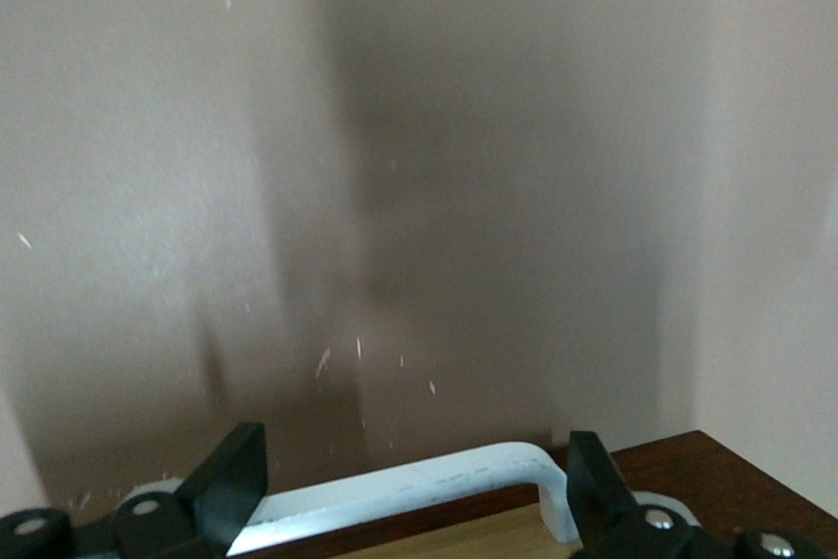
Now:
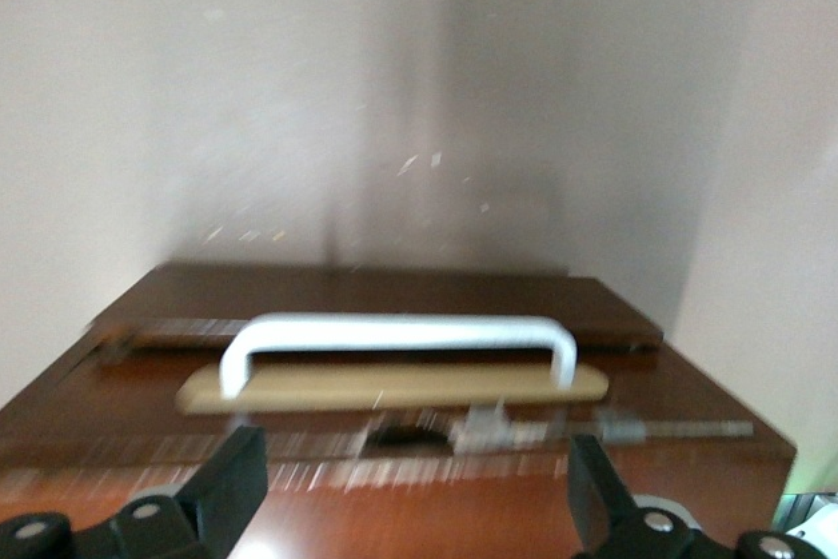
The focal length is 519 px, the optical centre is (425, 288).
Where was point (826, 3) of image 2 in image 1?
[779, 91]
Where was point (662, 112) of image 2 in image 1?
[622, 245]
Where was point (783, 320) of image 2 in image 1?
[814, 438]
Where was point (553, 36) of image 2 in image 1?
[470, 189]
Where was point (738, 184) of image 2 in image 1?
[728, 304]
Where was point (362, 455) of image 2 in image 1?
out of view
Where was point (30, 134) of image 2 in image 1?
out of view
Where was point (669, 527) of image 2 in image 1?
on the gripper
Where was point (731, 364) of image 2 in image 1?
hidden
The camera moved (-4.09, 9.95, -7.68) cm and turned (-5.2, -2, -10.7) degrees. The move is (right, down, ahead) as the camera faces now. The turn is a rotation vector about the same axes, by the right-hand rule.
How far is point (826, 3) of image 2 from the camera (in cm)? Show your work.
Match in image 1: (779, 91)
Lens distortion: small
With the camera's turn undone = (779, 91) rotated by (5.2, 2, 10.7) degrees = (856, 106)
Parallax in y = 106 - 3 = 103 px
Pixels from centre = 106 - 288 = -182 px
Depth = (focal length * move down - pixels from centre * move ahead) / parallax = (519 * 9.95 - (-182) * (-7.68)) / 103 = (5164.05 - 1397.76) / 103 = 3766.29 / 103 = 36.6 cm
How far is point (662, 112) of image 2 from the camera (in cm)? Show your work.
Match in image 1: (622, 245)
Lens distortion: small
With the camera's turn undone = (622, 245) rotated by (5.2, 2, 10.7) degrees = (654, 237)
Parallax in y = 237 - 112 = 125 px
Pixels from centre = 237 - 288 = -51 px
Depth = (focal length * move down - pixels from centre * move ahead) / parallax = (519 * 9.95 - (-51) * (-7.68)) / 125 = (5164.05 - 391.68) / 125 = 4772.37 / 125 = 38.2 cm
